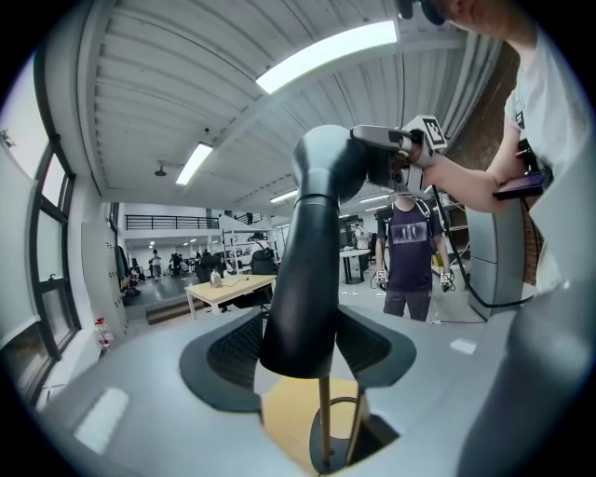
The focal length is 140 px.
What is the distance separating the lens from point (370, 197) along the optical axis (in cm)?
524.3

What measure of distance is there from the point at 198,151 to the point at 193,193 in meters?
2.224

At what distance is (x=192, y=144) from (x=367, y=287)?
14.259 ft

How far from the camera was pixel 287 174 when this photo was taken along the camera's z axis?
3.274 metres

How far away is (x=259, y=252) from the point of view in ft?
7.431

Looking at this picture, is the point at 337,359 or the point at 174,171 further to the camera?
the point at 174,171

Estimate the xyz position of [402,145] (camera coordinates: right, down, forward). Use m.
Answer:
(0.168, -0.149, 0.171)

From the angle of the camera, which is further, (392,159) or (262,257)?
(262,257)

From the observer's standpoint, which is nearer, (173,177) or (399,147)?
(399,147)

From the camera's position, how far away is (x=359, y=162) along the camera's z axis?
7.51 inches

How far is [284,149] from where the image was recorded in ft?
7.476

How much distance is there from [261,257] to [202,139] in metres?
2.050

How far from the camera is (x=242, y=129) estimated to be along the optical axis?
4.695 ft

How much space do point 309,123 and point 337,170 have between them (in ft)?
7.270

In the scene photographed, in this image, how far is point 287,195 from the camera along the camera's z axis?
3.652 metres

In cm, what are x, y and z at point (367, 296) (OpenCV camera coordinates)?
(138.3, 116.4, 254.0)

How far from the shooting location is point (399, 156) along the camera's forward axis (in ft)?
0.650
